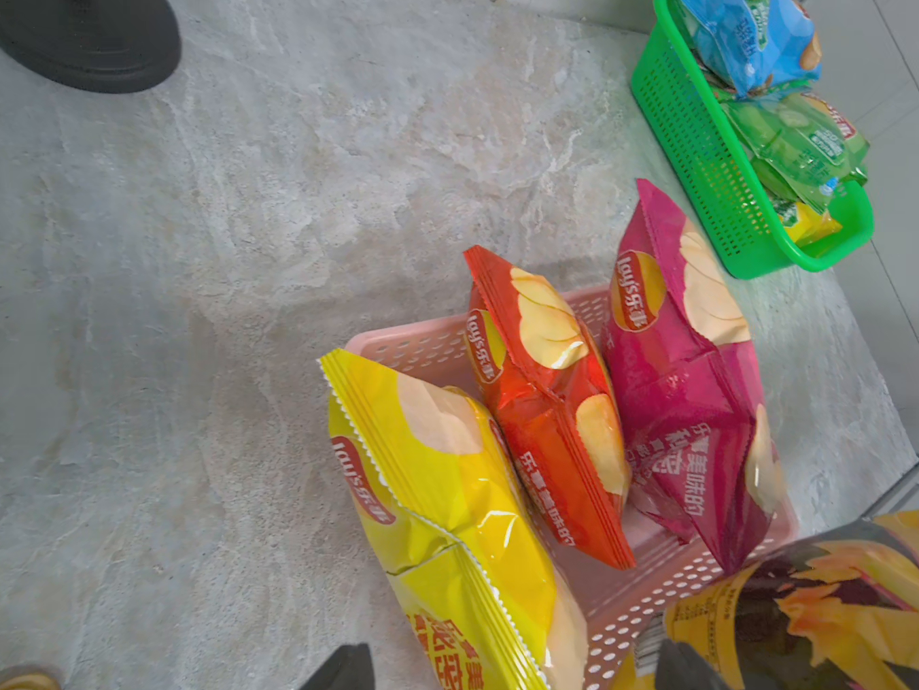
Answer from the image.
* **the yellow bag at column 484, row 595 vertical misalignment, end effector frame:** 0.05 meters down
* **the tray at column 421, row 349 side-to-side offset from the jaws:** 0.06 meters to the left
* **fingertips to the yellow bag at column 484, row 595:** 0.08 meters
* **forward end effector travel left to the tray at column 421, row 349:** 0.22 meters
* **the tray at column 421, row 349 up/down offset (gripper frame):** 0.02 meters down
